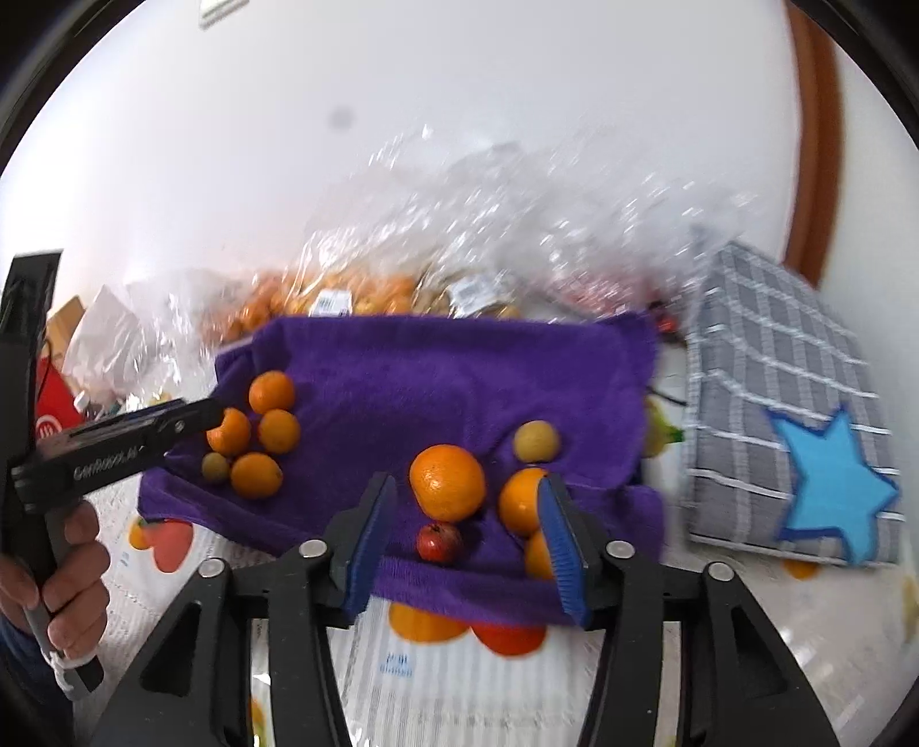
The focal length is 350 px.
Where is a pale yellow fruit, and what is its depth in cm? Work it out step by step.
Position in the image: (536, 441)
Edge pixels: (512, 442), (560, 442)
Span in pixels = 560 − 512 = 48 px
Actual span ≈ 3.0 cm
Distance = focal length × actual span ÷ span in pixels = 350 × 3.0 ÷ 48 = 21.9 cm
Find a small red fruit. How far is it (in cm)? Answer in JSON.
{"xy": [440, 542], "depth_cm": 16.6}
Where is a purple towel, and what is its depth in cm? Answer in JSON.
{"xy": [437, 374], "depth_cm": 28.9}
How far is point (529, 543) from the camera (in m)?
0.159
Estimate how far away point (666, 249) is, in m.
0.238
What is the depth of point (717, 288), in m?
0.243
